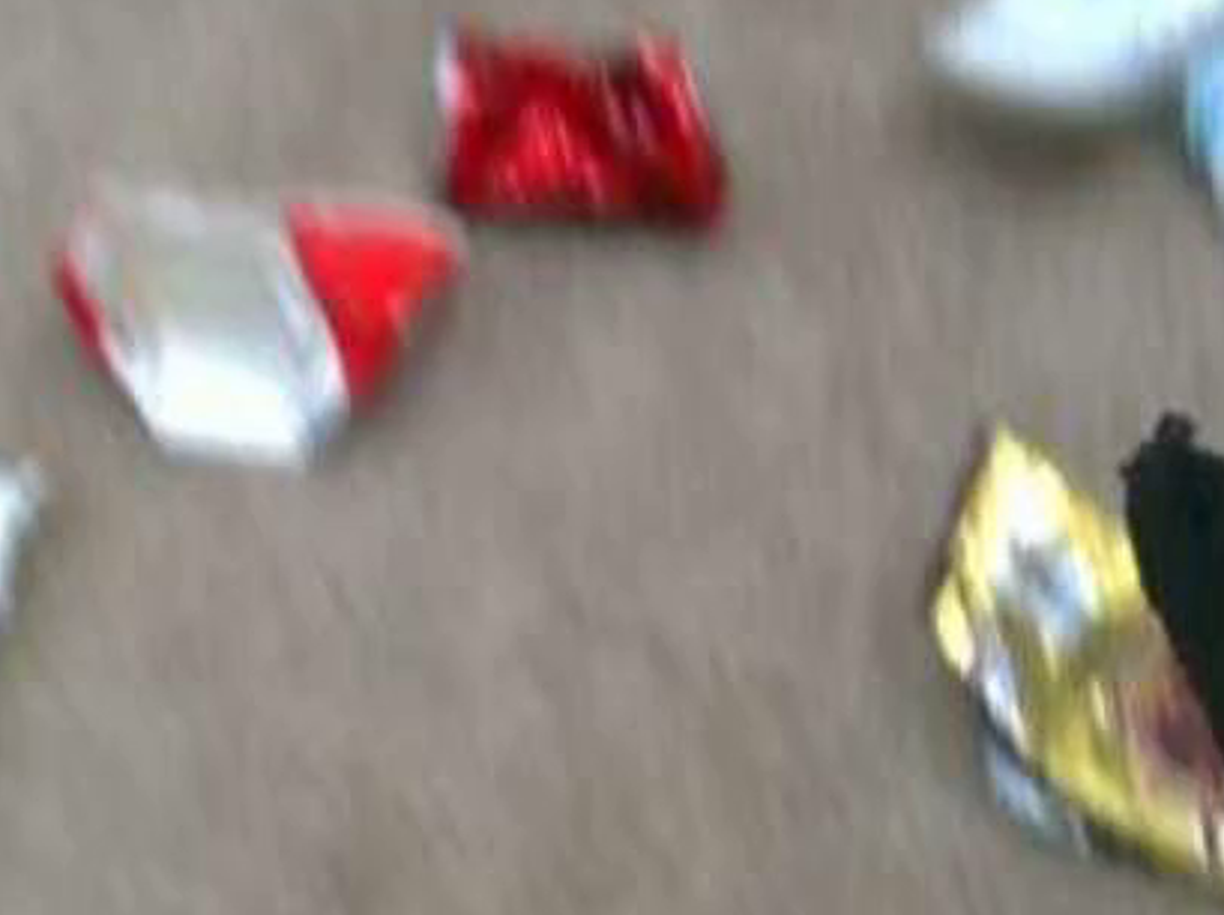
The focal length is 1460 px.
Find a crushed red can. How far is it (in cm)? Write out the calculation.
Pixel: (579, 130)
Edge pixels: (442, 122), (717, 132)
Size in pixels = sqrt((717 - 442)^2 + (132 - 122)^2) = 275 px
Physical size ≈ 10.8 cm
Depth = focal length * physical size / size in pixels = 1460 * 10.8 / 275 = 57.3 cm
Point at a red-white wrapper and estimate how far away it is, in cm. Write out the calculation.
Pixel: (243, 309)
Edge pixels: (68, 314), (408, 341)
Size in pixels = sqrt((408 - 68)^2 + (341 - 314)^2) = 341 px
Physical size ≈ 13.0 cm
Depth = focal length * physical size / size in pixels = 1460 * 13.0 / 341 = 55.7 cm
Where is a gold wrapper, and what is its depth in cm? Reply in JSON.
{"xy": [1078, 680], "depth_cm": 42.4}
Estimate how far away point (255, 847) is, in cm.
44.7
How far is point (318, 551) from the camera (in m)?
0.511
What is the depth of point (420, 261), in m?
0.547
